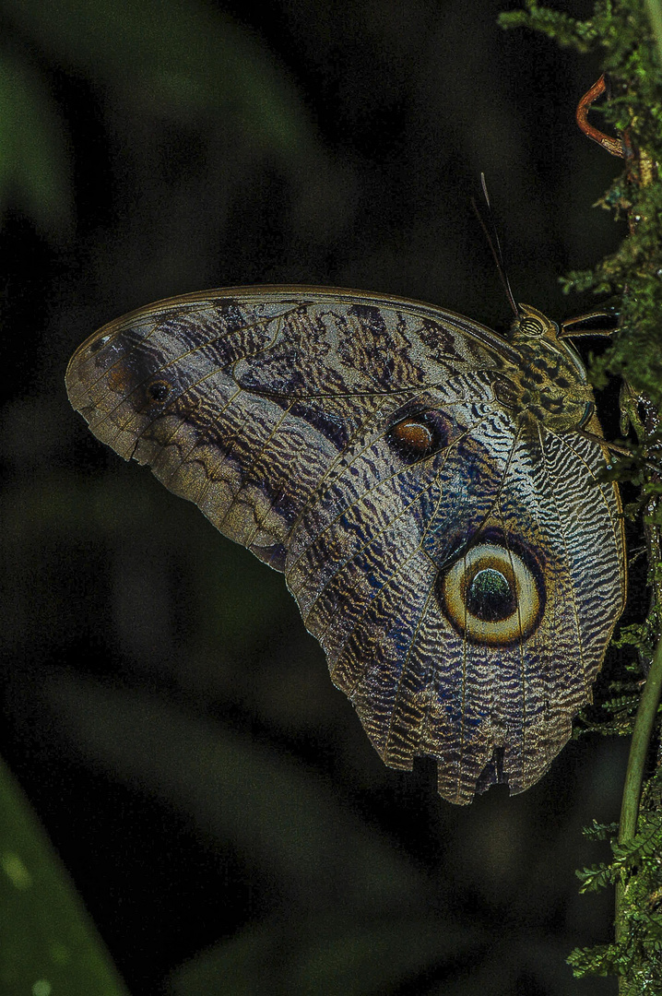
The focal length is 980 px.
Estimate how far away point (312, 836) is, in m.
0.163
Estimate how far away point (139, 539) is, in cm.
15.9
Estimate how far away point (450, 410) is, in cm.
14.9
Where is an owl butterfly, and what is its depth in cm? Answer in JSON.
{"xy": [394, 502], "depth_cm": 15.1}
